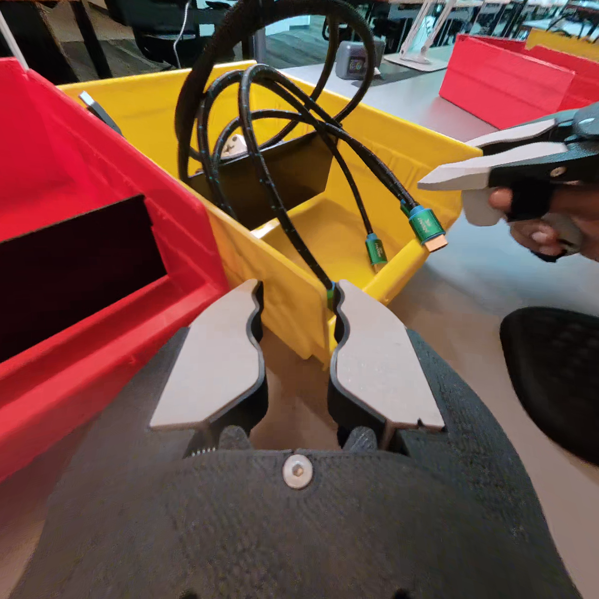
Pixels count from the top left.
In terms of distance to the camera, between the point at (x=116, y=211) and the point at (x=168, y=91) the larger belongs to the point at (x=168, y=91).
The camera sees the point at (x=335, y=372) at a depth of 75 mm.
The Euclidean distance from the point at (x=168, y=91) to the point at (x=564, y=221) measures 374 mm.
